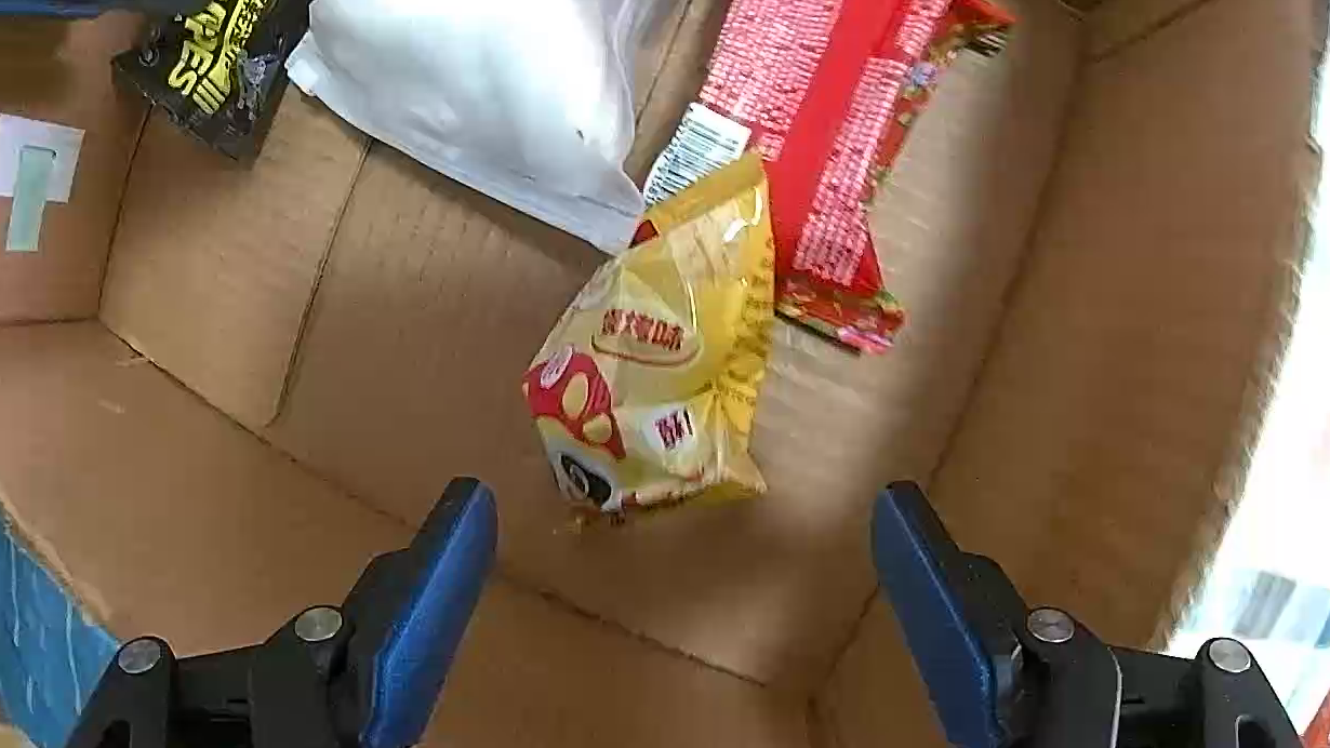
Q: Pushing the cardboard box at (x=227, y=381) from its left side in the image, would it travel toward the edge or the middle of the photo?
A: The middle.
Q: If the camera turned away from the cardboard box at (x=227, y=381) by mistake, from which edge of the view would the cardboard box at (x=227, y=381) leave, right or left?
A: Left.
